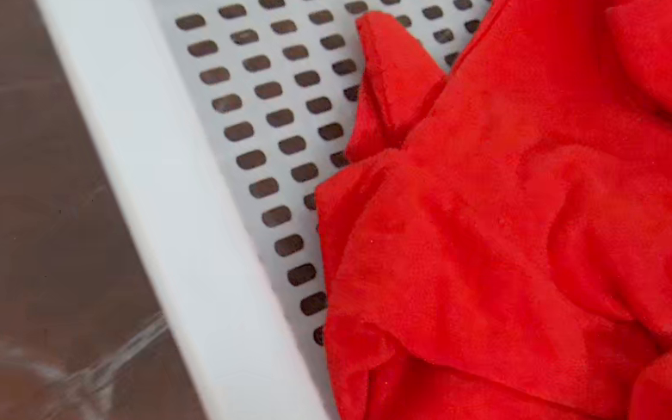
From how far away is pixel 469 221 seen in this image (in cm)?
17.6

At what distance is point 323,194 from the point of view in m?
0.178

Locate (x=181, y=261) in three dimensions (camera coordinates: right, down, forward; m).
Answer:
(-0.022, 0.007, 0.078)

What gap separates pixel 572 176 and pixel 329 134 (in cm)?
7.6

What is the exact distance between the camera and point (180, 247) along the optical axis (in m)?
0.079

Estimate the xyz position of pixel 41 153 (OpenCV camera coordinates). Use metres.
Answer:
(-0.088, -0.016, 0.164)

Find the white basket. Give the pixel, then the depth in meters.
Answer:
(213, 273), 0.079 meters

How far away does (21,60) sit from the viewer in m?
0.170

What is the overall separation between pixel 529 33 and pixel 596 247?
7.8 centimetres

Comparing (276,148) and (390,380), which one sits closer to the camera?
(390,380)

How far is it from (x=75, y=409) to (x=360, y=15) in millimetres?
153

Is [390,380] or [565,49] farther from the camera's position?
[565,49]

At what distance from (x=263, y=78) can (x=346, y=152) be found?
36mm

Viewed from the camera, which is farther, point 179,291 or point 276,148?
point 276,148

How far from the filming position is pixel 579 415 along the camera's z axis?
0.564 feet

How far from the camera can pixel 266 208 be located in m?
0.181

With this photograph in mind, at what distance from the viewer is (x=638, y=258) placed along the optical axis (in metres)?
0.190

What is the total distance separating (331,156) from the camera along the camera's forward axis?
0.653 ft
